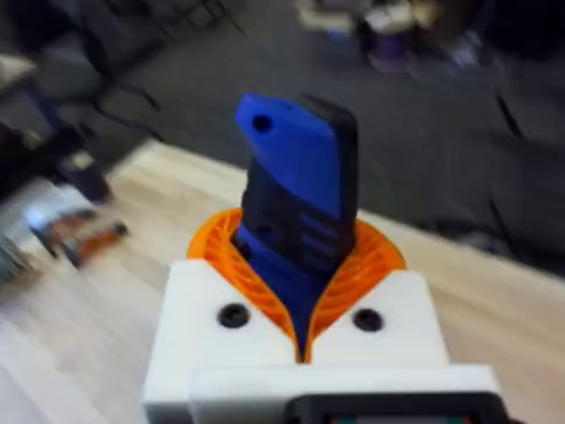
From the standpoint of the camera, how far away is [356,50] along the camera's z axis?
3086 mm

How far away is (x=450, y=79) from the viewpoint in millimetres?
2784

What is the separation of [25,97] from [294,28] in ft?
7.694

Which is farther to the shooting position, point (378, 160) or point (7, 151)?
point (7, 151)

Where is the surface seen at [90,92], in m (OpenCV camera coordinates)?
(-1.317, -0.821, 2.979)

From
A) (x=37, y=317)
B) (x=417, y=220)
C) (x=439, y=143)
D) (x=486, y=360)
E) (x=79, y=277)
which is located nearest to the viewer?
(x=486, y=360)

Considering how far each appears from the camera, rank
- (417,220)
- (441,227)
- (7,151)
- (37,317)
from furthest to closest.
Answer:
(7,151)
(417,220)
(441,227)
(37,317)

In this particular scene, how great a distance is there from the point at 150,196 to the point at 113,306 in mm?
295

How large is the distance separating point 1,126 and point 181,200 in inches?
92.69

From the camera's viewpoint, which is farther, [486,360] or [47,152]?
[47,152]

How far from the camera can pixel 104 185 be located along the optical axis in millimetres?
965

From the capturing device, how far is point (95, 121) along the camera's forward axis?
3.277 m

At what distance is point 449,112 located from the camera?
252.2cm

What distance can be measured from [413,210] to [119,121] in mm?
2267

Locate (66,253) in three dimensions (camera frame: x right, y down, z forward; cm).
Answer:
(-40.8, 7.9, 82.8)

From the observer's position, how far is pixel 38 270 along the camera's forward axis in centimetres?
85.6

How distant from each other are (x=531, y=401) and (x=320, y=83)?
287.9cm

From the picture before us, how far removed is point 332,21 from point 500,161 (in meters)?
1.746

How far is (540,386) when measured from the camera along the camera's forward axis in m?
0.516

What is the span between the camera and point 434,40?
112.29 inches

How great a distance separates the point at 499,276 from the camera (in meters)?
0.641

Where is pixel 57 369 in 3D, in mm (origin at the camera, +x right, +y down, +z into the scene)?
(-348, 243, 679)

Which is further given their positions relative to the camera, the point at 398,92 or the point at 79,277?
the point at 398,92
